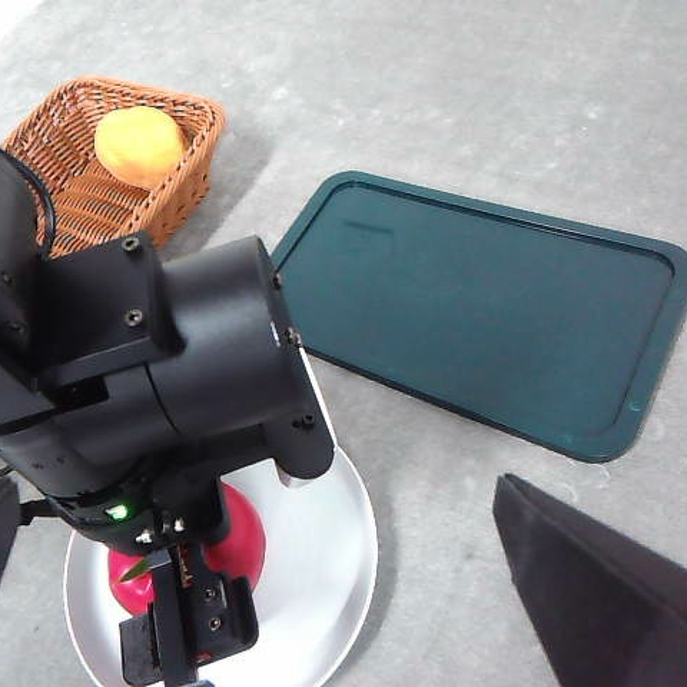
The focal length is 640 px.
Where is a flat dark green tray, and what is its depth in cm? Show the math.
Location: (488, 308)
Edge pixels: (290, 226), (664, 366)
Apparent span = sqrt((664 - 290)^2 + (366 - 226)^2) = 399 px
Physical span: about 26.8 cm
Distance from the camera = focal length * physical span / apparent span = 640 * 26.8 / 399 = 43.0 cm
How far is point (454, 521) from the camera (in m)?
0.363
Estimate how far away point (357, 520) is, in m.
0.365
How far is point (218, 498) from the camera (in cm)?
28.1
